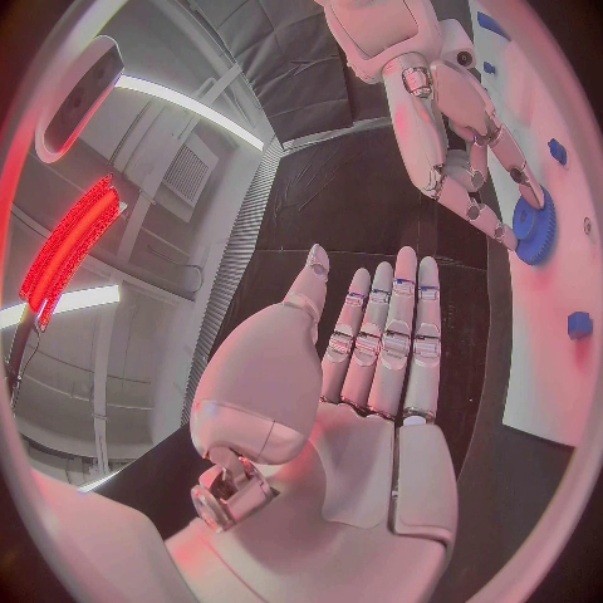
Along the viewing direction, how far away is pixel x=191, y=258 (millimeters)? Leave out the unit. 1765
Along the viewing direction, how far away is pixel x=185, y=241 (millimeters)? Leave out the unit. 1700
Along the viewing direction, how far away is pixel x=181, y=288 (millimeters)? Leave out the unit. 1701
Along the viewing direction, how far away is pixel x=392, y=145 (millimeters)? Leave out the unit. 766
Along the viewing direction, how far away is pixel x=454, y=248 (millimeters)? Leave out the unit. 514
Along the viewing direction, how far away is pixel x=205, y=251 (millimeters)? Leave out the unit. 1783
